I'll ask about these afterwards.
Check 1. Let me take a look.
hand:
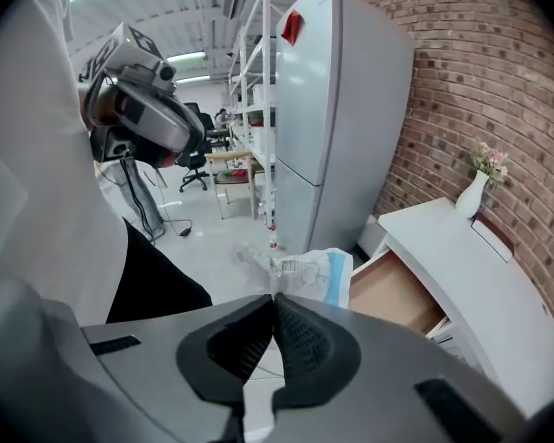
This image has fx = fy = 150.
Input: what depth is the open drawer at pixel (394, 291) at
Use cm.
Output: Roughly 46.3cm from the viewpoint.
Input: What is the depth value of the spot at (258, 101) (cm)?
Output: I'd estimate 106.0cm.
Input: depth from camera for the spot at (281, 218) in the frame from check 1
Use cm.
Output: About 127.0cm.
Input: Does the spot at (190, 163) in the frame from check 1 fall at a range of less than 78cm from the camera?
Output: No
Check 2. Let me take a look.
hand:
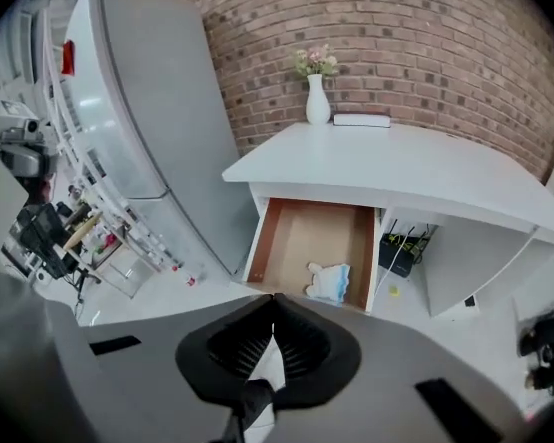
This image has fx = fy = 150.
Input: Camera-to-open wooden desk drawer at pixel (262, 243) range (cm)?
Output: I'd estimate 43.4cm.
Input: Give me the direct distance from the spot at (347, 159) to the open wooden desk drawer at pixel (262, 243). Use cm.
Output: That's roughly 31.0cm.
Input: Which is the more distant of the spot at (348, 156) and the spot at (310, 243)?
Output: The spot at (310, 243) is farther.
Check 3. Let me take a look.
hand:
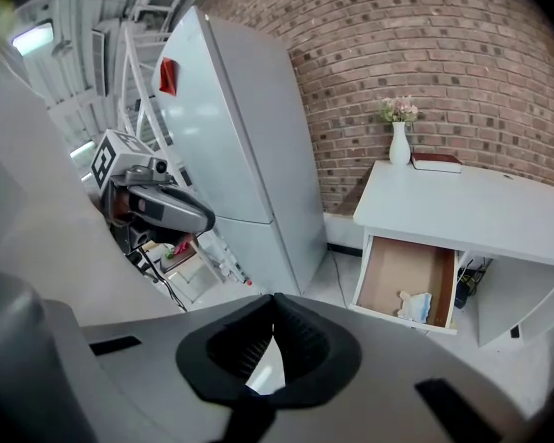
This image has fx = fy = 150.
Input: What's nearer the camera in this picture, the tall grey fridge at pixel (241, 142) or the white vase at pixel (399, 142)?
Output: Pretty sure it's the tall grey fridge.
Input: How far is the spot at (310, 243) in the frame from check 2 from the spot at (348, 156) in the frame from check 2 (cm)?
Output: Best guess: 27.3cm.
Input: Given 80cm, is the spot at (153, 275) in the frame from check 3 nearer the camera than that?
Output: No
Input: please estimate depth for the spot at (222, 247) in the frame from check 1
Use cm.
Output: That's 132.2cm.
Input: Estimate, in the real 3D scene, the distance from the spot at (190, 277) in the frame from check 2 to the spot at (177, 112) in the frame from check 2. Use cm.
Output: Best guess: 100.0cm.
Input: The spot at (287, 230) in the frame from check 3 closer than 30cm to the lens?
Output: No
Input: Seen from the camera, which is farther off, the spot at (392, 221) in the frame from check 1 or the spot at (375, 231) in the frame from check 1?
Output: Farther: the spot at (375, 231) in the frame from check 1
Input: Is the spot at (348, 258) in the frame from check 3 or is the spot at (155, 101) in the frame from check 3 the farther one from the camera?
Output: The spot at (348, 258) in the frame from check 3 is further away.
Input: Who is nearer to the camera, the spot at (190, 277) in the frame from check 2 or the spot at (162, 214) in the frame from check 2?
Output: Going with the spot at (162, 214) in the frame from check 2.
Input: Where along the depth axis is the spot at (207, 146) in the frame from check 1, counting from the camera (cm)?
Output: Its depth is about 192.8cm.
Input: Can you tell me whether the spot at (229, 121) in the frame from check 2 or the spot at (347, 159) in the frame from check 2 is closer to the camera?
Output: The spot at (347, 159) in the frame from check 2 is closest.
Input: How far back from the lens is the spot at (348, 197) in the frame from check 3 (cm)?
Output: Depth: 103.2cm.
